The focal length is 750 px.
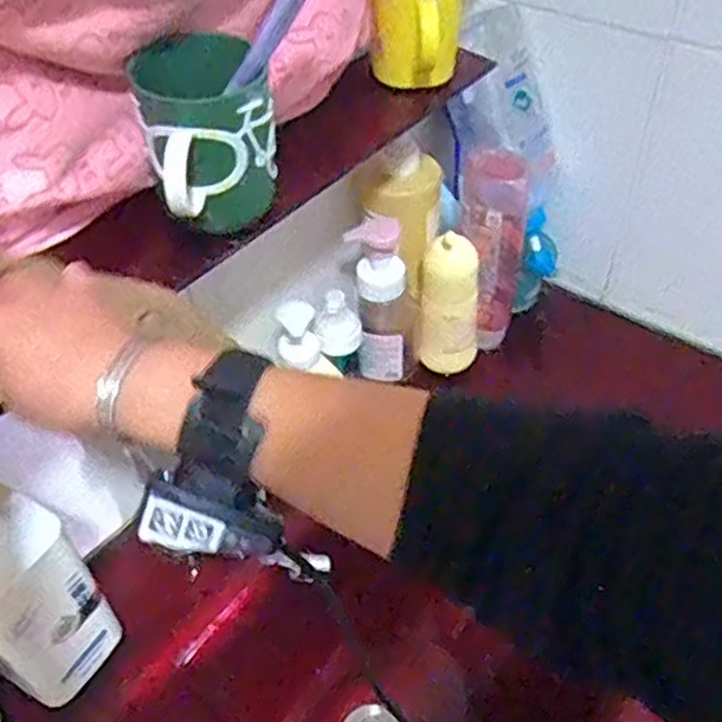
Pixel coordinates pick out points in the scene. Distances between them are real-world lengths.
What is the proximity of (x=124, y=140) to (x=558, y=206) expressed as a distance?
52.9 centimetres

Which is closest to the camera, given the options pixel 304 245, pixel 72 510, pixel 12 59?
pixel 12 59

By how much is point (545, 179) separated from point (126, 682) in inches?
25.46

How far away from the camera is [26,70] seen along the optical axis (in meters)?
0.402

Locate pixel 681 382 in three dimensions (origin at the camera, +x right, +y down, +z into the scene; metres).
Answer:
(0.376, 0.026, 0.877)

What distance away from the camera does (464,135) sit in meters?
0.782

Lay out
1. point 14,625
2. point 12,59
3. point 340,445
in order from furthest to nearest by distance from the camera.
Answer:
point 14,625 → point 12,59 → point 340,445

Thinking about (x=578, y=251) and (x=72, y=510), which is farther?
(x=578, y=251)

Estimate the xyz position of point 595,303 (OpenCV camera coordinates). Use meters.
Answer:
(0.288, -0.070, 0.918)

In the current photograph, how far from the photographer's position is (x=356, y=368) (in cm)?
75.8

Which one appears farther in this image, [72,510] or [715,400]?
[715,400]

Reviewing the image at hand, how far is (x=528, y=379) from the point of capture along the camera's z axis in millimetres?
930

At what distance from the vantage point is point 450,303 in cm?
73.3

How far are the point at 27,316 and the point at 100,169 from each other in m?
0.141

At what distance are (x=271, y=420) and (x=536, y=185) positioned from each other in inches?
23.64

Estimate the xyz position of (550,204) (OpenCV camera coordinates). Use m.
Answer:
(0.216, -0.178, 0.853)

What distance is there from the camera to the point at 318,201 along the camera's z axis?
0.675 m

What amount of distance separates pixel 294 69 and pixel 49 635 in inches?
16.94

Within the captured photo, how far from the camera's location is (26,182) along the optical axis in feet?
1.385

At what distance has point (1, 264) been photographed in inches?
17.37

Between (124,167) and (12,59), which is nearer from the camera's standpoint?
(12,59)

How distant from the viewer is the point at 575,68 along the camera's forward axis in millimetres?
748

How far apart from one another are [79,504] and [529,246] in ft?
1.759
